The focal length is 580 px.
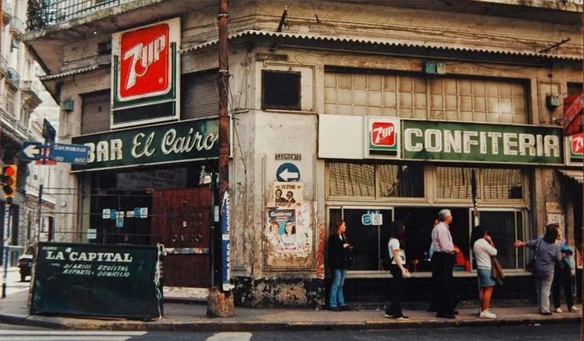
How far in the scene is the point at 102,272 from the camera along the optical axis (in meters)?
10.2

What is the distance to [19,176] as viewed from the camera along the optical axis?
39.8 metres

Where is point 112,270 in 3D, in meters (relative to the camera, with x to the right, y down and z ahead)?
(-3.14, 1.74, 10.17)

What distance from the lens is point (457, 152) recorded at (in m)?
13.1

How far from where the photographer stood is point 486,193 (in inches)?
534

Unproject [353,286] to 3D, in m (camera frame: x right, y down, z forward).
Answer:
(1.32, 2.48, 12.45)

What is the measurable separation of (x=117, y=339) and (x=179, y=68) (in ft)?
22.7

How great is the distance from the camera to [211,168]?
1297 cm

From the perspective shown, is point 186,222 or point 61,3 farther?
point 61,3

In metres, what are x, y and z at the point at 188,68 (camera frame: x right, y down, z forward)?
(-2.40, -2.36, 13.44)

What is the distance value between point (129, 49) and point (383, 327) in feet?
29.3

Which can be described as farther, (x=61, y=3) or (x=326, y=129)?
(x=61, y=3)

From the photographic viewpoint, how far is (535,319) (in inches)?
434

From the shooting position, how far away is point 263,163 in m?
12.2

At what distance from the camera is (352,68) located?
13109 mm

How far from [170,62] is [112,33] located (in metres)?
2.18

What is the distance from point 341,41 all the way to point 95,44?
6.65m

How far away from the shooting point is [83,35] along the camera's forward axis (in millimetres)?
15070

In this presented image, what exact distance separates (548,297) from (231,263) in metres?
6.50

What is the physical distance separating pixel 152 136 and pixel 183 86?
1.36 m

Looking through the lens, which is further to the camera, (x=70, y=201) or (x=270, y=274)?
(x=70, y=201)
